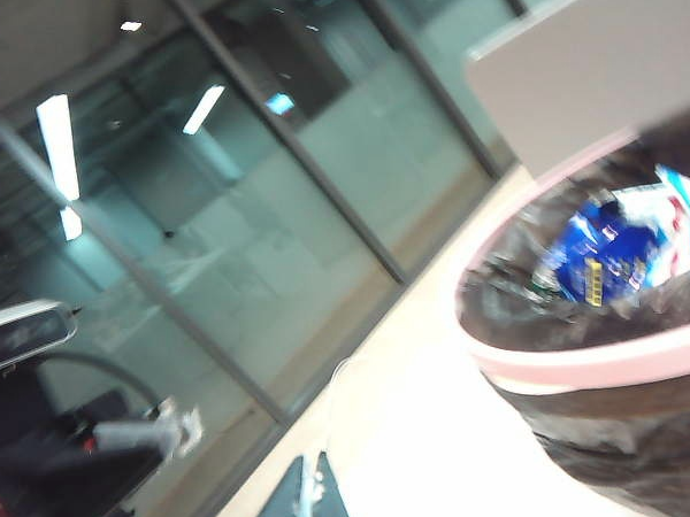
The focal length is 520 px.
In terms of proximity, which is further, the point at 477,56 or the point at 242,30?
the point at 242,30

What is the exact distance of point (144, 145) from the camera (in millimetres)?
2746

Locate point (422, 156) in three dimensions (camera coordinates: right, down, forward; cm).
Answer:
(50.0, -65.5, 334.7)

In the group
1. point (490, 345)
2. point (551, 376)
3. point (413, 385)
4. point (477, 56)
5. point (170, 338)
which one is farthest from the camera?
point (170, 338)

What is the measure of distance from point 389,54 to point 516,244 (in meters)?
3.238

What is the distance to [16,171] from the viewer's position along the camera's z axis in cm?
251.1

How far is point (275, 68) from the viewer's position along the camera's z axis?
301.9cm

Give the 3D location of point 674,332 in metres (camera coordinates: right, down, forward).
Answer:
(0.118, 0.027, 0.186)

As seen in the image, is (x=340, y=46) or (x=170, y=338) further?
(x=340, y=46)

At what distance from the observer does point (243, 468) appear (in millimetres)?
2658

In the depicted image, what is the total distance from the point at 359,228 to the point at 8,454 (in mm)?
2849

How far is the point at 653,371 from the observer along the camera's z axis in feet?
0.618

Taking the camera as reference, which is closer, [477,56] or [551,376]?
[551,376]

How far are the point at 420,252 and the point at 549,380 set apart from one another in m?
3.088

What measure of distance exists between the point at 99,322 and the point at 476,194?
238.6cm

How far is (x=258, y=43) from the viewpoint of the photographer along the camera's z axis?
3003mm

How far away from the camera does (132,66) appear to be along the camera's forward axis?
2781 millimetres

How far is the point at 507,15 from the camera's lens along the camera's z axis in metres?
3.726

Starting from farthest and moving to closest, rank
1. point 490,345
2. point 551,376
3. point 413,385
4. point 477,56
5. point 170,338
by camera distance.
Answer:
1. point 170,338
2. point 413,385
3. point 477,56
4. point 490,345
5. point 551,376

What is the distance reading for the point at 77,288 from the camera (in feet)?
8.306

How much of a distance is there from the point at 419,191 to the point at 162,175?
1.530m

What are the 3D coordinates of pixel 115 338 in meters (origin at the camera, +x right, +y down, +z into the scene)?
(-1.102, 0.384, 2.555)

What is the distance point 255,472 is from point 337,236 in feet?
4.356
